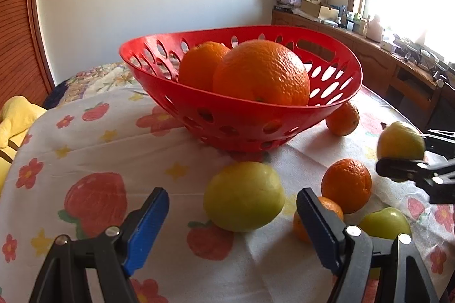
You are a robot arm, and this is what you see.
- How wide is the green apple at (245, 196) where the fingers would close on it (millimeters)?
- Somewhere near 53 millimeters.
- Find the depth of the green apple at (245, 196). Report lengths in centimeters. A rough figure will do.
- 11 centimeters.
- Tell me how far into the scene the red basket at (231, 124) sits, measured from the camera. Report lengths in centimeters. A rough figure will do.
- Looks like 12 centimeters.
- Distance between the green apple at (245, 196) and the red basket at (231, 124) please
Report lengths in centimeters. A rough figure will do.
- 5 centimeters
